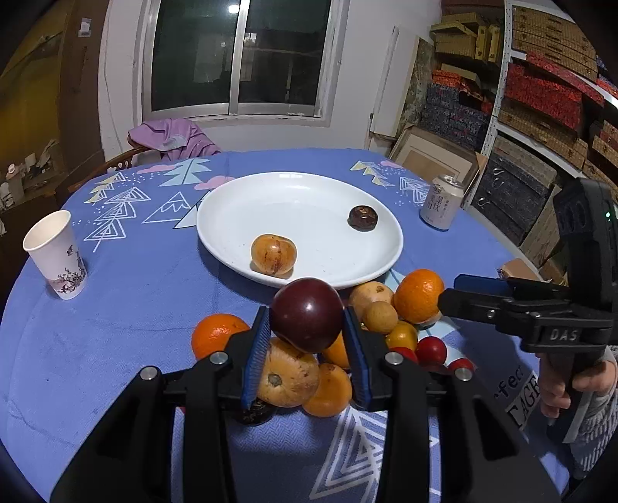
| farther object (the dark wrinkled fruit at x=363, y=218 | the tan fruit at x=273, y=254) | dark wrinkled fruit |
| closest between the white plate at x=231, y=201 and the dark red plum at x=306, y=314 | dark red plum |
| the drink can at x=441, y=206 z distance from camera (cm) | 35.6 |
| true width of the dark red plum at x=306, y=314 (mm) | 39 |
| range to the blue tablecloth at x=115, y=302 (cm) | 18.5 |
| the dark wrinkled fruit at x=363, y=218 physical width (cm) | 4.0 |
